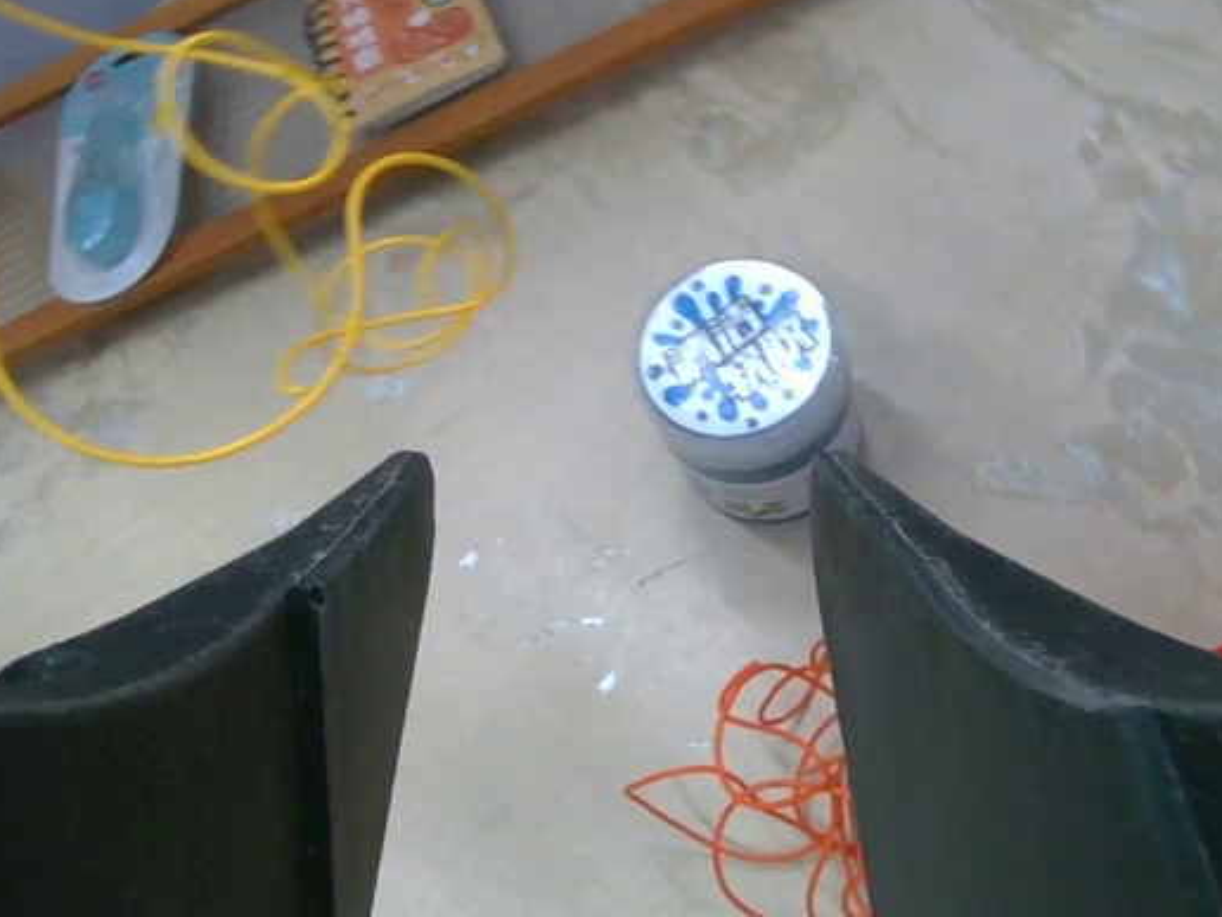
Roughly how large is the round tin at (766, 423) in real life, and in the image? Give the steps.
True span ≈ 8.7 cm
Edge pixels: (704, 266), (802, 513)
Apparent span = √((802 - 704)² + (513 - 266)²) = 266 px
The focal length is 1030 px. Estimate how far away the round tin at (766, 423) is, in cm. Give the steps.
Depth = focal length × true span / apparent span = 1030 × 8.7 / 266 = 33.7 cm
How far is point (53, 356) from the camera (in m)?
0.49
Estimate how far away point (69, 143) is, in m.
0.52
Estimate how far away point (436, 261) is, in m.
0.45
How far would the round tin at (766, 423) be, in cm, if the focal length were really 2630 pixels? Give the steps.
Depth = focal length × true span / apparent span = 2630 × 8.7 / 266 = 86.0 cm
